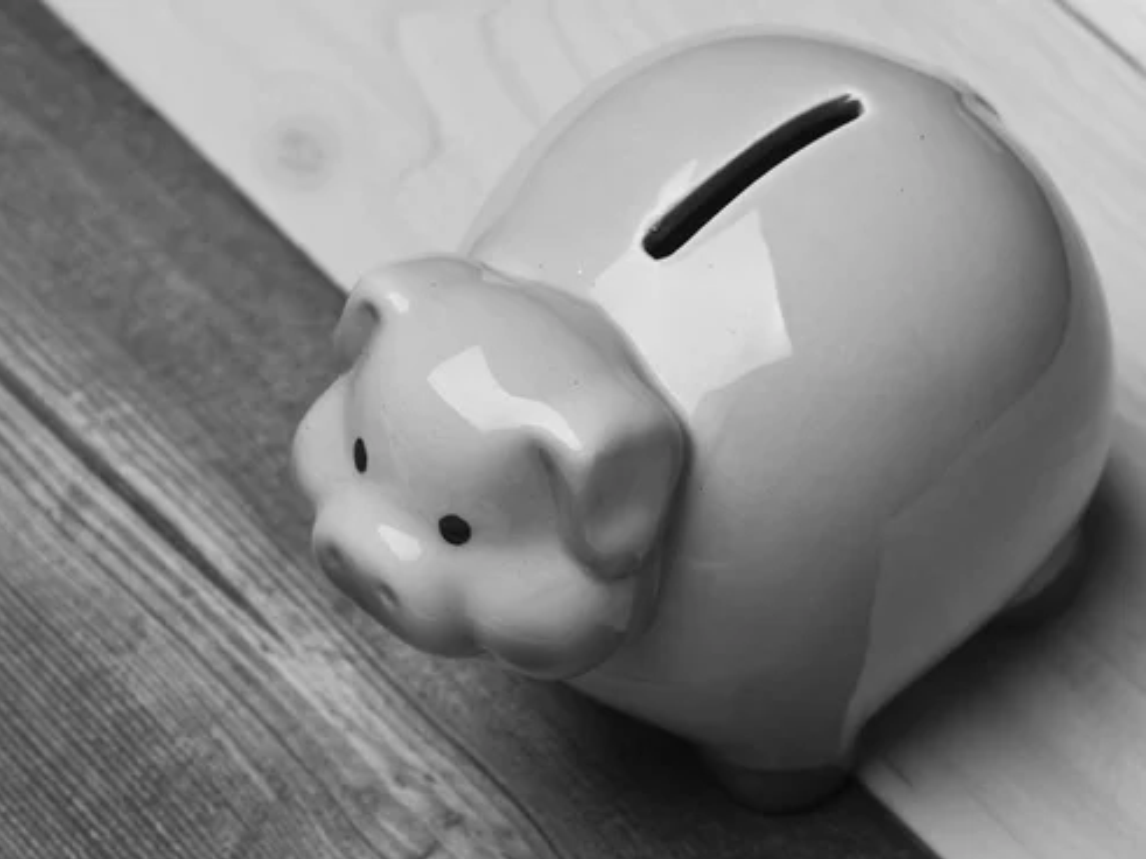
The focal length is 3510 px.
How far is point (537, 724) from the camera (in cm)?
54.5
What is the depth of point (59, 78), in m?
0.614
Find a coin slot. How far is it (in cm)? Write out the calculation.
Pixel: (748, 173)
Opposite edges: (645, 248), (855, 96)
Size in pixels = √((855 − 645)² + (248 − 96)²) = 259 px
Real size ≈ 3.5 cm
Distance = focal length × real size ÷ size in pixels = 3510 × 3.5 ÷ 259 = 47.4 cm
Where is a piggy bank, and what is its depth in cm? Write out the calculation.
Pixel: (727, 404)
Opposite edges: (320, 566), (1084, 250)
Size in pixels = √((1084 − 320)² + (566 − 250)²) = 827 px
Real size ≈ 11.2 cm
Distance = focal length × real size ÷ size in pixels = 3510 × 11.2 ÷ 827 = 47.5 cm
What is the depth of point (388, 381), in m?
0.473
